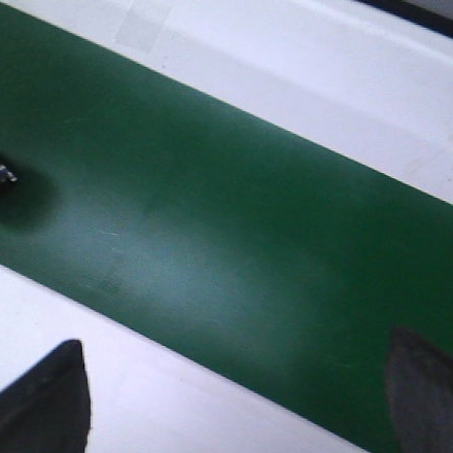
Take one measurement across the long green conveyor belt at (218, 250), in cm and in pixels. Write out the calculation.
Physical size: about 14.5 cm
Endpoints: (174, 349), (274, 127)
Apparent size = sqrt((274 - 174)^2 + (349 - 127)^2) = 243 px
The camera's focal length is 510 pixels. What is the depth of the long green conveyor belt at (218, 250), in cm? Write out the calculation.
Depth = focal length * physical size / apparent size = 510 * 14.5 / 243 = 30.4 cm
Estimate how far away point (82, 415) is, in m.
0.107
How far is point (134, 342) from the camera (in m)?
0.345
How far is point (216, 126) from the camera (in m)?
0.311
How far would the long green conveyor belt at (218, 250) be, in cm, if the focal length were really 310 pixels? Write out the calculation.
Depth = focal length * physical size / apparent size = 310 * 14.5 / 243 = 18.5 cm
